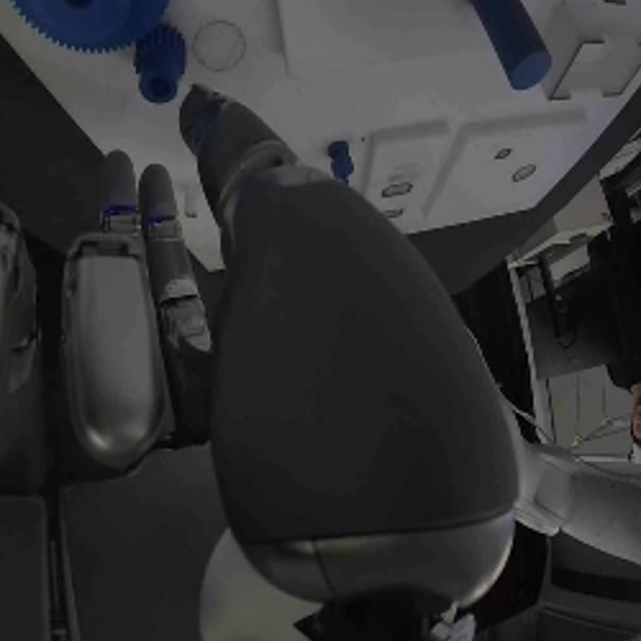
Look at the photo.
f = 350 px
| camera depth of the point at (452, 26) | 0.118 meters |
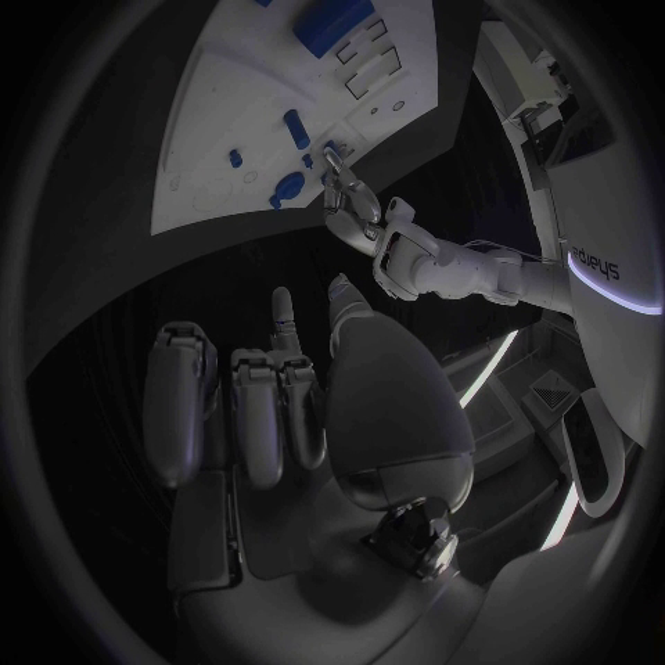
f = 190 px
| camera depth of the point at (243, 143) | 0.147 meters |
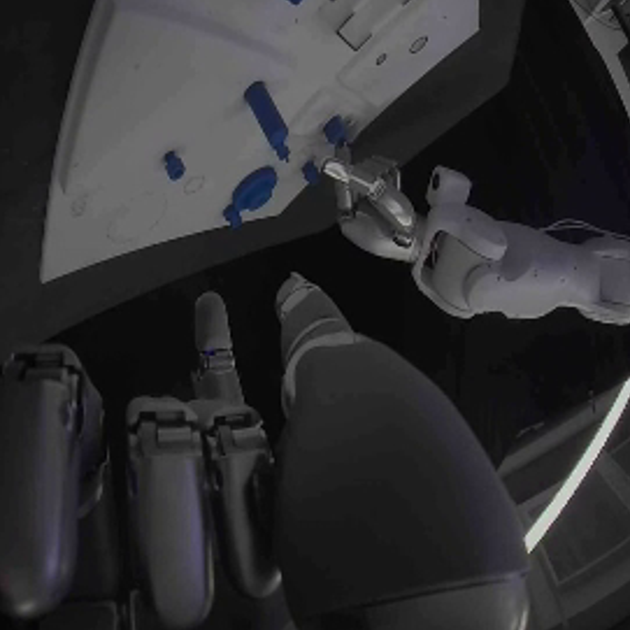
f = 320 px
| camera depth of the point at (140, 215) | 0.236 meters |
